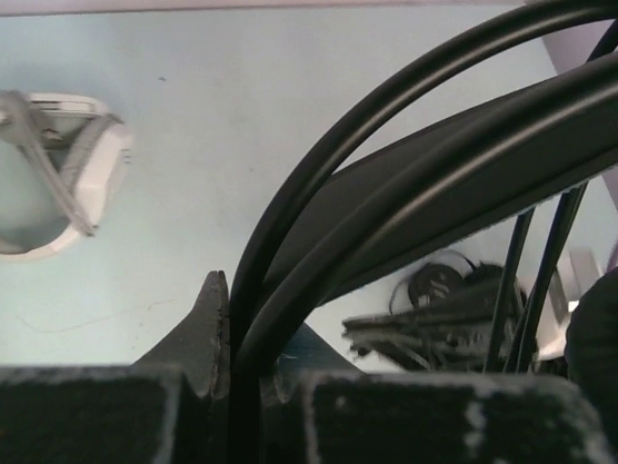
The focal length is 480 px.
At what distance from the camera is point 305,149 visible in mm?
649

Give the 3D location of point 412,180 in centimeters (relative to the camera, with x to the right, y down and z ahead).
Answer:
(1.7, -0.8, 8.0)

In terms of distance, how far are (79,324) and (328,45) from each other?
518 millimetres

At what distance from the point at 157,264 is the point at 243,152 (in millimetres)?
184

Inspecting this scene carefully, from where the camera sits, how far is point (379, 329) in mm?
385

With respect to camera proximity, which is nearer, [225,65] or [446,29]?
[225,65]

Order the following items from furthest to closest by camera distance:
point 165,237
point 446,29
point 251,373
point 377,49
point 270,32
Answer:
point 446,29 > point 377,49 > point 270,32 > point 165,237 > point 251,373

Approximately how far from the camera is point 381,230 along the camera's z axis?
3.17 inches

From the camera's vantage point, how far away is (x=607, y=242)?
791 mm

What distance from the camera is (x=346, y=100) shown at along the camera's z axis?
69.5 cm

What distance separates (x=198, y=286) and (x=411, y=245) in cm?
48.1

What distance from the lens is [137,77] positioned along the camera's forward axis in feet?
1.95

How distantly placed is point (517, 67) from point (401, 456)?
3.033 ft

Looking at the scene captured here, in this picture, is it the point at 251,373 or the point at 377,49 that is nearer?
the point at 251,373

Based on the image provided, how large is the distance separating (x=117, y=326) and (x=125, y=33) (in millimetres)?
381

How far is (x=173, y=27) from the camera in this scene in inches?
24.89

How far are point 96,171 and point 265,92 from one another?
28.3cm

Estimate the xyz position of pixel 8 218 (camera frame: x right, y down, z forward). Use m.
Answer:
(-0.331, -0.015, 0.490)

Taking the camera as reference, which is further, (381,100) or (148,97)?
(148,97)

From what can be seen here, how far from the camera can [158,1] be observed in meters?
0.62

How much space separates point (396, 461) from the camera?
0.03 m

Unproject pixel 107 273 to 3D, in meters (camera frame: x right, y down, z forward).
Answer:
(-0.227, 0.046, 0.515)

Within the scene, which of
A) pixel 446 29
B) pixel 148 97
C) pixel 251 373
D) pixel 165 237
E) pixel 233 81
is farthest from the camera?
pixel 446 29
